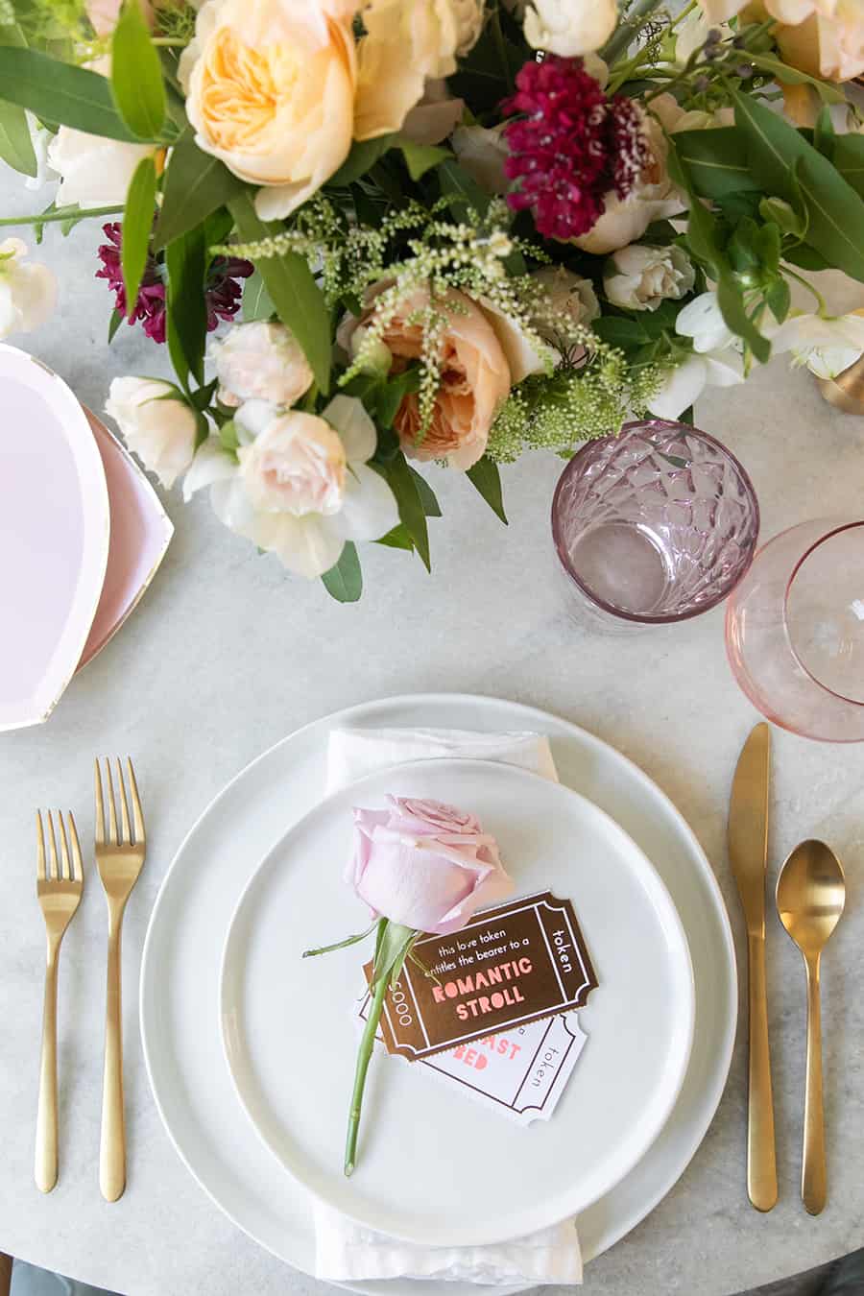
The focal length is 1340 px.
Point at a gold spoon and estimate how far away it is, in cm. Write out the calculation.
Position in the image: (811, 935)
Edges: (811, 841), (814, 1212)
Size in the image = sqrt((814 - 811)**2 + (1212 - 841)**2) = 371 px
Real size ~ 17.4 cm
Depth = focal length * real size / size in the image = 1340 * 17.4 / 371 = 62.8 cm
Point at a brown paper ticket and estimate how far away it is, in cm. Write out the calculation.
Position in the image: (490, 977)
Edges: (384, 1029), (581, 933)
Size in the image = sqrt((581 - 384)**2 + (1029 - 933)**2) = 219 px
Real size ~ 9.9 cm
Depth = focal length * real size / size in the image = 1340 * 9.9 / 219 = 60.6 cm
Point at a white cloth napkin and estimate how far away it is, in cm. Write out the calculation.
Position in the image: (334, 1226)
Edges: (427, 729), (444, 1277)
Size in the image = sqrt((444 - 427)**2 + (1277 - 729)**2) = 548 px
Real size ~ 24.0 cm
Depth = focal length * real size / size in the image = 1340 * 24.0 / 548 = 58.7 cm
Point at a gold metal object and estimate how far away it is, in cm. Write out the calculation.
Position in the image: (753, 911)
Edges: (756, 725), (764, 1207)
Size in the image = sqrt((764 - 756)**2 + (1207 - 725)**2) = 482 px
Real size ~ 22.8 cm
Depth = focal length * real size / size in the image = 1340 * 22.8 / 482 = 63.4 cm
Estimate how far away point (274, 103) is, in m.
0.39
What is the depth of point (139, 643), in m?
0.65
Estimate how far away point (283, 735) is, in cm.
65.1
